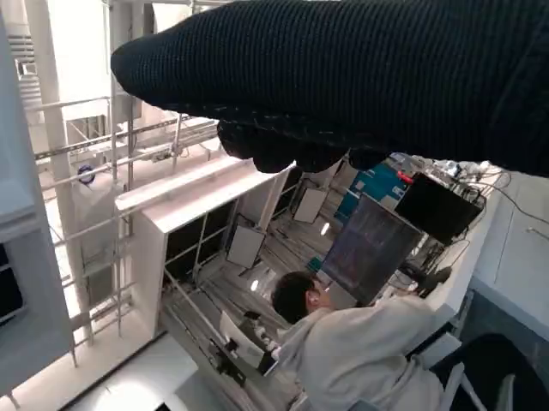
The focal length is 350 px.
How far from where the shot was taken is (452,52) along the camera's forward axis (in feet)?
0.180

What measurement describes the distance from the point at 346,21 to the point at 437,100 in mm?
21

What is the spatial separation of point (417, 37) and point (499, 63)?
0.52 inches

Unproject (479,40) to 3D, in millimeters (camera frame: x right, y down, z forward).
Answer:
(31, -25, 53)

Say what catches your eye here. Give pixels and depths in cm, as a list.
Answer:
- pale coat [360,343]: 89.2 cm

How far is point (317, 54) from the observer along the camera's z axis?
0.209 ft

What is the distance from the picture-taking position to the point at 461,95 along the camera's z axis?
0.182 ft

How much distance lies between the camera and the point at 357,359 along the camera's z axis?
89.1 cm

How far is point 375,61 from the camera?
0.060 m

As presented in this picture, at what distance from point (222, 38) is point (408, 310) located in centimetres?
94.4

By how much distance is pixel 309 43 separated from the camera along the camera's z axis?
0.064 metres

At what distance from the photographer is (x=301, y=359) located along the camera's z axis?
99.6 centimetres

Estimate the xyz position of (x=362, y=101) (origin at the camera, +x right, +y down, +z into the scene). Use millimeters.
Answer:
(16, -19, 63)

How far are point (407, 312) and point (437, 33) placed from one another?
0.941 meters

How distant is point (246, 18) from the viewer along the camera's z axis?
7.0cm
